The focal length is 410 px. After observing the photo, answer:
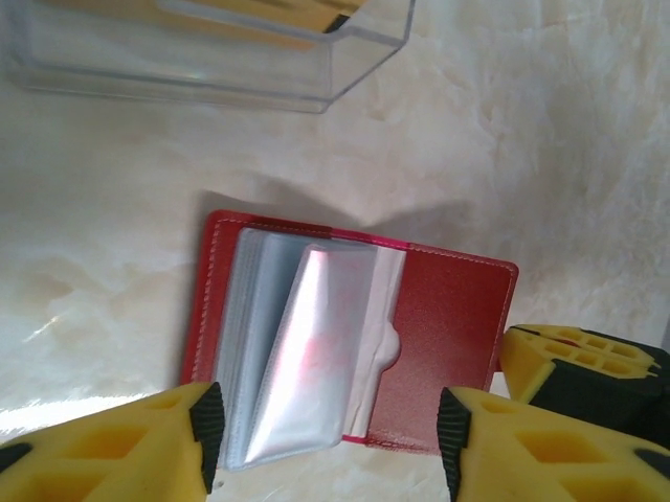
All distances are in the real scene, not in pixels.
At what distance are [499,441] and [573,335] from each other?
17.4 centimetres

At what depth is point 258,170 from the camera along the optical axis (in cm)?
15.9

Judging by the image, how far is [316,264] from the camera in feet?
0.514

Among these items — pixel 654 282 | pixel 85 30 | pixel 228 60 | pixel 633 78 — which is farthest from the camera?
pixel 654 282

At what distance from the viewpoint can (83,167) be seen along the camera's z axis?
12.4cm

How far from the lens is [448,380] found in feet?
0.678

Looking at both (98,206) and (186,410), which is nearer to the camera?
(186,410)

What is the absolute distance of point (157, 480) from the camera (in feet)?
0.218

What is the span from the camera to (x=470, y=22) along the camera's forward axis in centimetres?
21.2

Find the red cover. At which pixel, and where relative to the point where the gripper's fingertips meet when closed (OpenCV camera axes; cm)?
(450, 325), offset (5.9, 0.1, 10.7)

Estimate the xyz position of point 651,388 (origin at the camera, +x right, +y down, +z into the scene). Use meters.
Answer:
(0.130, 0.054, 0.164)

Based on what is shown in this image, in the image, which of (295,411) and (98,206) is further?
(295,411)

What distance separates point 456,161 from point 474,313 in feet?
0.279

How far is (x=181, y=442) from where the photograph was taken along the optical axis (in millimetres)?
76

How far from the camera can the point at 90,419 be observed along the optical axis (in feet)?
0.235

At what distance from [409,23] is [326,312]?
13.7 cm

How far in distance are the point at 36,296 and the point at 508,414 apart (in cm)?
13.2

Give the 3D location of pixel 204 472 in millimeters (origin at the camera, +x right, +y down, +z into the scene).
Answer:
(-27, 48, 91)
